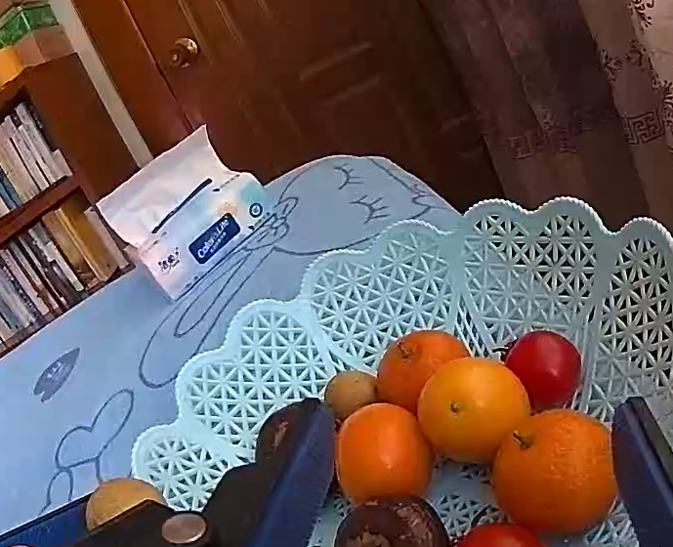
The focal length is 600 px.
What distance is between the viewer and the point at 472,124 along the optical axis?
138.5 cm

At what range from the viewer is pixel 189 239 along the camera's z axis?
508mm

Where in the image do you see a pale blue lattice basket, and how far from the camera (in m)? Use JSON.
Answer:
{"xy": [622, 285], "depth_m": 0.203}

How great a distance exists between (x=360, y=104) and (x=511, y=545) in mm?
1327

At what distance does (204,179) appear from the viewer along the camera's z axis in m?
0.550

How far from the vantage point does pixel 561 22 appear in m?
0.846

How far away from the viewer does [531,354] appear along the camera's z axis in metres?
0.208

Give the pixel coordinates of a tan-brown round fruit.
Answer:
[120, 499]

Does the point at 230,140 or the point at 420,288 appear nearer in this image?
the point at 420,288

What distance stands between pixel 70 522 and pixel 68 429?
0.920 feet

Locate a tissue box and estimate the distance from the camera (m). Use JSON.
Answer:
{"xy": [191, 222], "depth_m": 0.512}

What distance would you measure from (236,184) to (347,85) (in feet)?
3.036

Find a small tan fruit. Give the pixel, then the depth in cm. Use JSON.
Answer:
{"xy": [350, 391], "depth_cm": 24.5}

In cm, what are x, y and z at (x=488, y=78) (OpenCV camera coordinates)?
(25.3, -33.7, 97.0)

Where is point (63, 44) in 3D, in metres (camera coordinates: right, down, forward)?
(-0.708, -0.547, 1.312)

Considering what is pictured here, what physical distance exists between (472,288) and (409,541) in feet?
0.427

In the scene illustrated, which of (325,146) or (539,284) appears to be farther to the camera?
(325,146)

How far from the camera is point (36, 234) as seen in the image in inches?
54.88

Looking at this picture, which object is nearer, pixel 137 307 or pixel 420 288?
pixel 420 288

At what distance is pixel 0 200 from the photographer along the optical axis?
135.9 cm

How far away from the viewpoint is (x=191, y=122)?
1.436 metres
